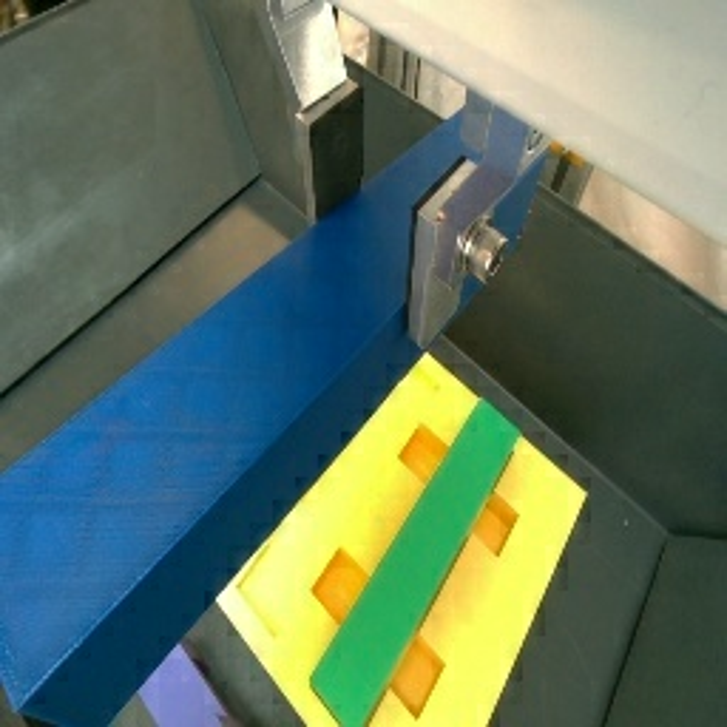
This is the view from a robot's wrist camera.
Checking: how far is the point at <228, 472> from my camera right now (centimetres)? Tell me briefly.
The range from the camera to the point at <228, 472> is 10.5 centimetres.
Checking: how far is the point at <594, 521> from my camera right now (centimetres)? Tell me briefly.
The range from the camera to the point at <594, 521> is 39.5 centimetres.
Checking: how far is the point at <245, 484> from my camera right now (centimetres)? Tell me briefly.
The range from the camera to the point at <245, 484> is 10.8 centimetres.
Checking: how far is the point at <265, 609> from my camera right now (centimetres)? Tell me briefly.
The range from the camera to the point at <265, 609> is 31.3 centimetres.
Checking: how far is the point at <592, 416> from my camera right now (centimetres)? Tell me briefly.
The range from the camera to the point at <592, 416> is 39.8 centimetres.
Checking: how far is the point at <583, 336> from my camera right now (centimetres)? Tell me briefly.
The range from the camera to the point at <583, 336> is 37.6 centimetres.
